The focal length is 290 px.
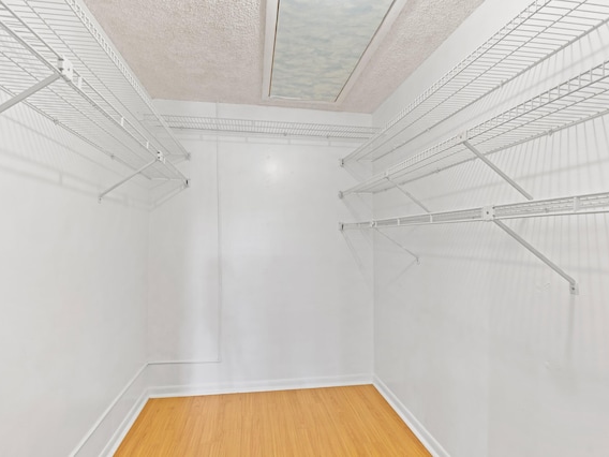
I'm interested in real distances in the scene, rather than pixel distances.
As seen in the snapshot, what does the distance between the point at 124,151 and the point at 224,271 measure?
107cm

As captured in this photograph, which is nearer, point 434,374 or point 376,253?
point 434,374

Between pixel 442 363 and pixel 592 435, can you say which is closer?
pixel 592 435

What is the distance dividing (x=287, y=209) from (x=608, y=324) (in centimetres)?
187

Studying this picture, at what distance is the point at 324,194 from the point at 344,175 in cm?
25

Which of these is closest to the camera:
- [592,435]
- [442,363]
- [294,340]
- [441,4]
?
[592,435]

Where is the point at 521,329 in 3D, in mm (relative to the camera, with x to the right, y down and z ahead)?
(834, 391, 1166)

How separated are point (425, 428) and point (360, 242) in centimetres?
130

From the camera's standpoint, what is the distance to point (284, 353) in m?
2.33

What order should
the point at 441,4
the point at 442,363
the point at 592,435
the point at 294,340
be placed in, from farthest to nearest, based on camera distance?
the point at 294,340 > the point at 442,363 > the point at 441,4 > the point at 592,435

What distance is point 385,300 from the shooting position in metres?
2.27

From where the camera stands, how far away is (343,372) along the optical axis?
241cm

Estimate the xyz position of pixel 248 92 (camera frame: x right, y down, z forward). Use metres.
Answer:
(-0.42, -0.99, 2.14)

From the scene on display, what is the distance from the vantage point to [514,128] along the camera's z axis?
39.8 inches

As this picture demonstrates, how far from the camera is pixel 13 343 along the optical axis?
3.02 feet

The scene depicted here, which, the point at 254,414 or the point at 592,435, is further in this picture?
the point at 254,414

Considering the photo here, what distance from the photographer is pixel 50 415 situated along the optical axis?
1.09 meters

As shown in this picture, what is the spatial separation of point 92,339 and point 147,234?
92 centimetres

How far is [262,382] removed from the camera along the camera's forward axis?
2.28 metres

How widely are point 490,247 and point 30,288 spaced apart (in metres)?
1.80

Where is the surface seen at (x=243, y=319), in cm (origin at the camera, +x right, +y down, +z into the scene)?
(-48, 71, 228)

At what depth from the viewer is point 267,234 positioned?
2.35 m

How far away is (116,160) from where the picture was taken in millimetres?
1616
